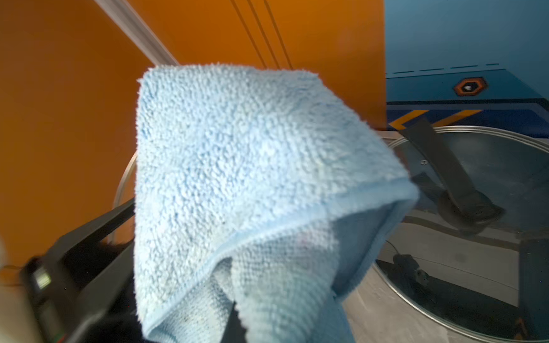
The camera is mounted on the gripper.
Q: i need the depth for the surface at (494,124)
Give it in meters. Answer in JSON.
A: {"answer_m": 0.463}
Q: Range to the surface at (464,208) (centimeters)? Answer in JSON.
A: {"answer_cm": 31.2}
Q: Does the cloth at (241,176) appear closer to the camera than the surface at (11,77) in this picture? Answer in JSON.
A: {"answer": true}
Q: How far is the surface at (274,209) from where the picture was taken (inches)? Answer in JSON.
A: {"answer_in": 2.3}
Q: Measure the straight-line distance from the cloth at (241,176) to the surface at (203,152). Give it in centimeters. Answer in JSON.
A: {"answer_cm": 1.6}
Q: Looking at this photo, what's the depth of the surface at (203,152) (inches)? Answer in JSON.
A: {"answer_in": 2.6}
